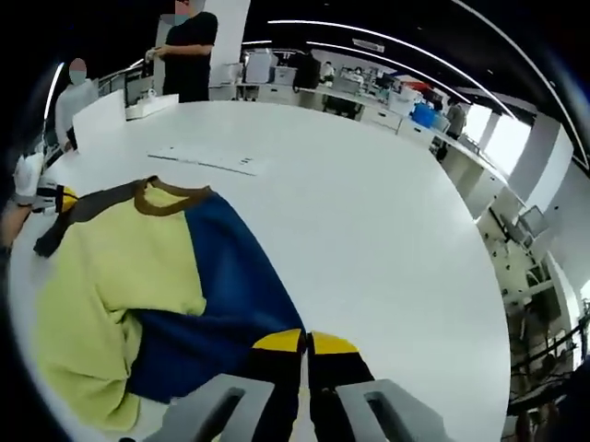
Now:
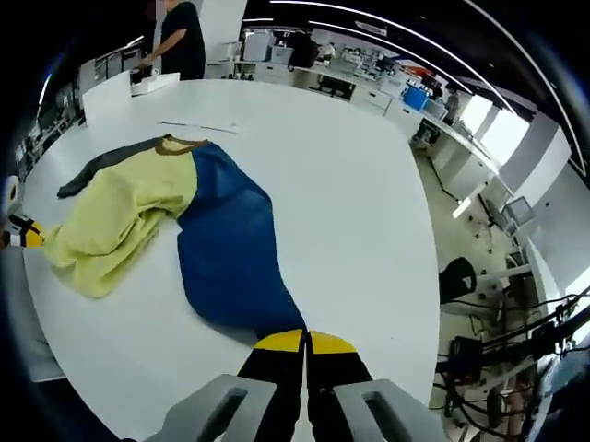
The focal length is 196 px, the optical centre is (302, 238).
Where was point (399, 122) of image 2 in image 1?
[411, 143]
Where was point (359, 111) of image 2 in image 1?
[387, 137]
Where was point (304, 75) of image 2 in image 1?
[309, 96]
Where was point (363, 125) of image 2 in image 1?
[400, 156]
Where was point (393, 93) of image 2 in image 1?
[402, 112]
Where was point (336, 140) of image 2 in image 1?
[385, 181]
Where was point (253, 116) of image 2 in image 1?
[272, 147]
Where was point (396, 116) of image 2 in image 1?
[408, 136]
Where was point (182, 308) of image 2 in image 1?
out of view
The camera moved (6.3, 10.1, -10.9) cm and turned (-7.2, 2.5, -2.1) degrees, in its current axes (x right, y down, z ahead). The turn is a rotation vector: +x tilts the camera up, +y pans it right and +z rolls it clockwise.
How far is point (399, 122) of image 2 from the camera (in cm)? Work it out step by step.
Match in image 1: (411, 143)
Lens distortion: too large to triangulate
Depth by eye ~ 167.3 cm
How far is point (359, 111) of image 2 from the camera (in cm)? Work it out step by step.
Match in image 1: (387, 137)
Lens distortion: too large to triangulate
Depth by eye ~ 66.3 cm
